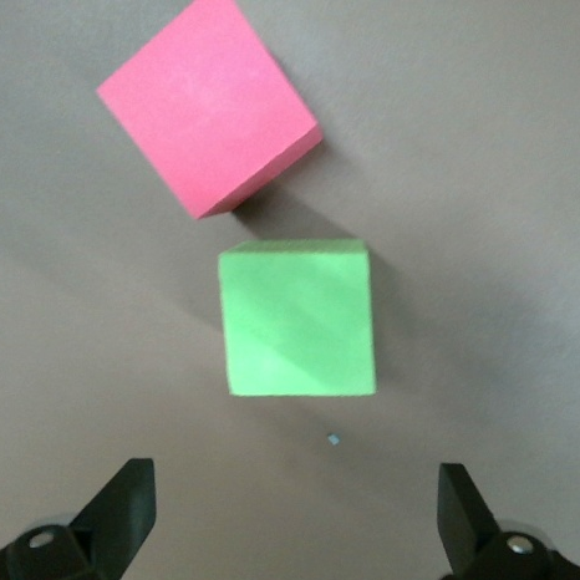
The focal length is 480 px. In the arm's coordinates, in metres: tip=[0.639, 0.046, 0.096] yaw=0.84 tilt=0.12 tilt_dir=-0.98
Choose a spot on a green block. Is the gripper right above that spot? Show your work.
Green block: at (298, 320)
Where the gripper would land: (314, 380)
Offset right in the picture ~ -0.002 m
Offset up in the picture ~ 0.048 m
Picture right, in the arm's axes = (cos(yaw), sin(yaw)) = (cos(0.84), sin(0.84)) = (0.667, 0.745)
Picture up, in the arm's axes = (-sin(yaw), cos(yaw)) = (-0.745, 0.667)
Move = offset right * picture right + offset up * picture up = -0.002 * (0.667, 0.745) + 0.048 * (-0.745, 0.667) = (-0.037, 0.031) m
Goal = tip + move = (0.639, 0.046) + (-0.037, 0.031) = (0.602, 0.077) m
Distance to move = sqrt((-0.037)**2 + 0.031**2) = 0.048 m
Lined up (within 0.02 m)? 0.048 >= 0.02, so no
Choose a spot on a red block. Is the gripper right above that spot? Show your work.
Red block: at (209, 105)
Where the gripper would land: (314, 380)
Offset right in the picture ~ -0.030 m
Offset up in the picture ~ 0.130 m
Picture right, in the arm's axes = (cos(yaw), sin(yaw)) = (cos(0.84), sin(0.84)) = (0.667, 0.745)
Picture up, in the arm's axes = (-sin(yaw), cos(yaw)) = (-0.745, 0.667)
Move = offset right * picture right + offset up * picture up = -0.030 * (0.667, 0.745) + 0.130 * (-0.745, 0.667) = (-0.117, 0.064) m
Goal = tip + move = (0.639, 0.046) + (-0.117, 0.064) = (0.522, 0.110) m
Distance to move = sqrt((-0.117)**2 + 0.064**2) = 0.133 m
Lined up (within 0.02 m)? 0.133 >= 0.02, so no
